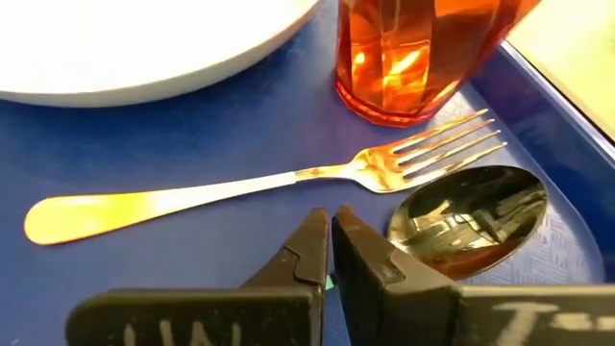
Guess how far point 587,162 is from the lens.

156 millimeters

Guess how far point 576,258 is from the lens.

144 millimeters

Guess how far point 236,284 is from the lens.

122 millimeters

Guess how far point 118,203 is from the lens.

134 millimeters

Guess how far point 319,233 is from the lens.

83 millimeters

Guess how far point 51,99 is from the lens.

124 millimeters

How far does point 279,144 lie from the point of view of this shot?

159 millimeters

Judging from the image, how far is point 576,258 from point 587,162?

49 millimeters

